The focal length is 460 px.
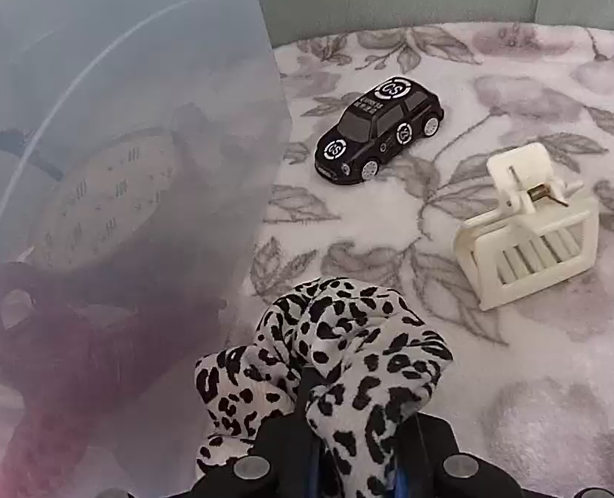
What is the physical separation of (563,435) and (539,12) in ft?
0.752

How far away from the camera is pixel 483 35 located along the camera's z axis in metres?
0.242

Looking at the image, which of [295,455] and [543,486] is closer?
[295,455]

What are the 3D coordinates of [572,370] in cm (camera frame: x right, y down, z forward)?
(10.4, 4.8, 15.2)

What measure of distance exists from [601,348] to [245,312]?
0.162m

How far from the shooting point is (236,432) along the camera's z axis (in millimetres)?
112

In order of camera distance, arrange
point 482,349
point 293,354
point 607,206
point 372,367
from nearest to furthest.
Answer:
1. point 372,367
2. point 293,354
3. point 482,349
4. point 607,206

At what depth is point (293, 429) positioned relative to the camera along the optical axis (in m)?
0.093

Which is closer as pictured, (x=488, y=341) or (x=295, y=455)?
(x=295, y=455)

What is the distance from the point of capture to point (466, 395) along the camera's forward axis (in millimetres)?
161

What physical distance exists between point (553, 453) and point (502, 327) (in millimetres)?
58

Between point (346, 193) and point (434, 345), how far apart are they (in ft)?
0.504

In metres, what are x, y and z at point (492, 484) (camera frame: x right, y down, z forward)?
(0.032, 0.041, 0.067)

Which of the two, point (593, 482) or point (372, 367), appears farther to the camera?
point (593, 482)

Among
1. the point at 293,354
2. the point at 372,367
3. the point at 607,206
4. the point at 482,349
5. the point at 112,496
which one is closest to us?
the point at 112,496

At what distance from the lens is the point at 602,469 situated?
125 mm

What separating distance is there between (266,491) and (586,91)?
0.283m

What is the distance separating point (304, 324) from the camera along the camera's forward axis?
0.120 m

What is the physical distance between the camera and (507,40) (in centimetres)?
24.0

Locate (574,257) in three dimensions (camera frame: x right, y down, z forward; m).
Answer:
(0.114, 0.003, 0.171)

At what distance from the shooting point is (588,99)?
234mm

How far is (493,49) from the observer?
0.816 feet

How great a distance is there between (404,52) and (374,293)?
206 millimetres
